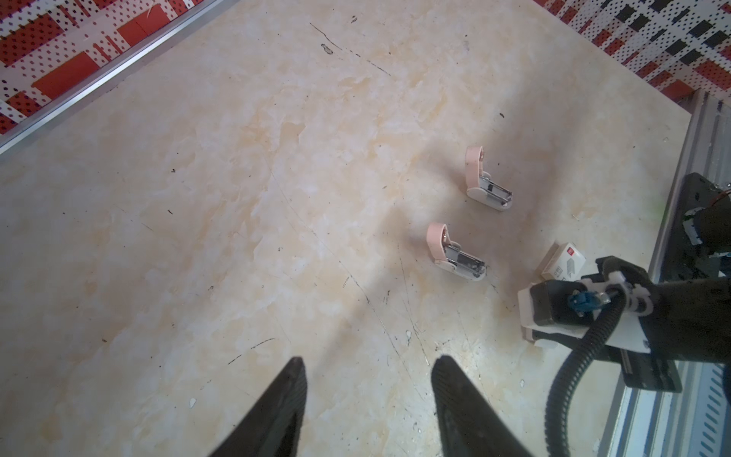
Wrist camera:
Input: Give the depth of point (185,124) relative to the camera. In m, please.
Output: 0.322 m
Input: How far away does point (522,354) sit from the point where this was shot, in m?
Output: 0.308 m
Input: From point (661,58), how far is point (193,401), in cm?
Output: 91.0 cm
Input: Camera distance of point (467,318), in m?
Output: 0.310 m
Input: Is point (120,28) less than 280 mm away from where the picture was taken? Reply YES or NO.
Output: NO
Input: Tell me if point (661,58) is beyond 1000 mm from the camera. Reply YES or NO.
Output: NO
